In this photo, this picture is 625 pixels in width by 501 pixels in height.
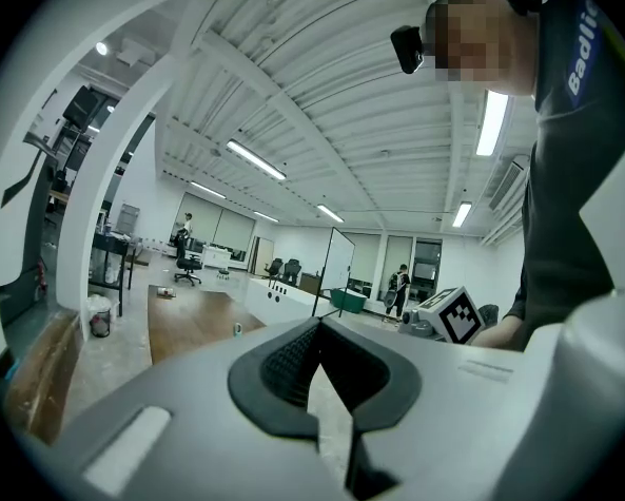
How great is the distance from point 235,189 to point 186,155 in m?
1.789

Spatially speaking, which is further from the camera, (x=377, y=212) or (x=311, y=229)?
(x=311, y=229)

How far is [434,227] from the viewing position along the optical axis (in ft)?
12.073

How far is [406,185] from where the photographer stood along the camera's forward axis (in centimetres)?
254.9

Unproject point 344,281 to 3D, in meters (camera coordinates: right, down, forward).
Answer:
(0.585, 0.572, 2.902)

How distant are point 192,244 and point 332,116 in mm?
5375

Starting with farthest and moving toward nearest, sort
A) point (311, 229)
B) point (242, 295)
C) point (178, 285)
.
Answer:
point (311, 229), point (242, 295), point (178, 285)

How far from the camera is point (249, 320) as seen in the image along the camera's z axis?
0.892 metres

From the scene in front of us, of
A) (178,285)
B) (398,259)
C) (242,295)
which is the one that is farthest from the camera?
(398,259)

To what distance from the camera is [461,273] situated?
3336mm

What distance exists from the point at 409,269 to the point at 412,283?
1.434 ft

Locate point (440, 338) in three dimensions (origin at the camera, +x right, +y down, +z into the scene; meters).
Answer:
(0.140, 0.100, 0.136)

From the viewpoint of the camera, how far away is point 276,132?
2036mm

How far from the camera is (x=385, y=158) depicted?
6.742ft

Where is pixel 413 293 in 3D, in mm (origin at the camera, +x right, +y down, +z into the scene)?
(2942, 1299, 4110)

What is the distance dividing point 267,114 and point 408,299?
5355 millimetres

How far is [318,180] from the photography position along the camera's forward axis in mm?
3244

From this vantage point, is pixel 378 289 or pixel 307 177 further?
pixel 378 289

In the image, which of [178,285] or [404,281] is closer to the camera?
[178,285]

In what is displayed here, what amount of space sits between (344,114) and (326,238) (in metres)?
3.567

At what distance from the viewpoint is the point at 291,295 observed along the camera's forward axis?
252.1cm

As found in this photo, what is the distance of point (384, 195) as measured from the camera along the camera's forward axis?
316.9 cm

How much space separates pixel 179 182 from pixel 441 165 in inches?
268.77
